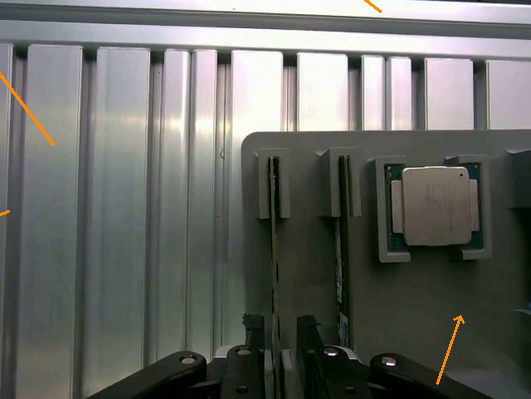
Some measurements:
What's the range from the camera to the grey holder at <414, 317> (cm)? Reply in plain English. It's 18.7 cm away.
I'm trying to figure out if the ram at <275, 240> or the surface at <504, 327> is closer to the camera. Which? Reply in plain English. Should be the ram at <275, 240>.
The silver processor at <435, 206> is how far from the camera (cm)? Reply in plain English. Approximately 17.6 cm.
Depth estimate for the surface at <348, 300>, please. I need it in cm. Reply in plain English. About 16.3 cm.
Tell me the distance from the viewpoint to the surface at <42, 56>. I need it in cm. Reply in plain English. Looks like 19.0 cm.
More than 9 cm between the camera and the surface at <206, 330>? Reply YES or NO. YES
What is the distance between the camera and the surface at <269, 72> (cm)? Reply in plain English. Close to 19.7 cm.
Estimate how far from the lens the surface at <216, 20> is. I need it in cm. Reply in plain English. Roughly 19.8 cm.
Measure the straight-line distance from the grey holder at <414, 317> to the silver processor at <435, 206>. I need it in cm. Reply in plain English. I'd say 6.5 cm.
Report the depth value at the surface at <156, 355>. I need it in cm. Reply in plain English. Close to 18.8 cm.
